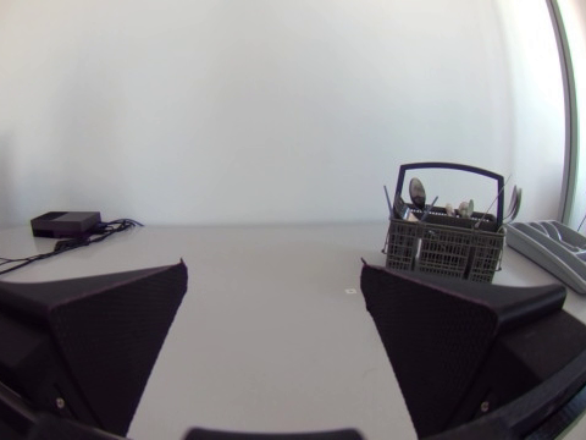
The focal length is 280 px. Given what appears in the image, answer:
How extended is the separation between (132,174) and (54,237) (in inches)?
12.99

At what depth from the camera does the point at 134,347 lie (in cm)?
6.5

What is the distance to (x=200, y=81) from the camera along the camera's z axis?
67.9cm

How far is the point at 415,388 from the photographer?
70mm

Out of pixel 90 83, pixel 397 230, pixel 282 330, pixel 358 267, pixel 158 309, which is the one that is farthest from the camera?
pixel 90 83

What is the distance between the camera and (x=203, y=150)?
2.426 ft

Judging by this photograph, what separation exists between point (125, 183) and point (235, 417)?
0.764 metres

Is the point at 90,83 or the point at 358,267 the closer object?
the point at 358,267

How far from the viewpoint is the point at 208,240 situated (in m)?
0.683

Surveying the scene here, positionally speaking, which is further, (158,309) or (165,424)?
(165,424)

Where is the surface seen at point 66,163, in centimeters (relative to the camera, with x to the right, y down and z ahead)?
(-76.5, -17.9, 69.4)

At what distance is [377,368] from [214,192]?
2.121 ft

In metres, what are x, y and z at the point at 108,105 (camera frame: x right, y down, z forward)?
(-0.568, -0.346, 0.662)

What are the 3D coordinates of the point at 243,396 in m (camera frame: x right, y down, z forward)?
(-0.048, 0.186, 0.245)

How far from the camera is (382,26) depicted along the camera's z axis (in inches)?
26.43

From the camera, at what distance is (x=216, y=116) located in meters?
0.715

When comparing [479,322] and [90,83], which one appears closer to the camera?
[479,322]

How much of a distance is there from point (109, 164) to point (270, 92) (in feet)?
1.795

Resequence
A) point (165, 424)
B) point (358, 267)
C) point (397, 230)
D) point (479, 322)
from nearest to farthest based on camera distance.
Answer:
point (479, 322), point (165, 424), point (397, 230), point (358, 267)

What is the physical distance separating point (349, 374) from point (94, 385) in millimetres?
292

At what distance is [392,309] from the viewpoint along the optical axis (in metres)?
0.088

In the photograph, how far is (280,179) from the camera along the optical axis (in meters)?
0.784

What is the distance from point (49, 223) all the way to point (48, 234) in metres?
0.042
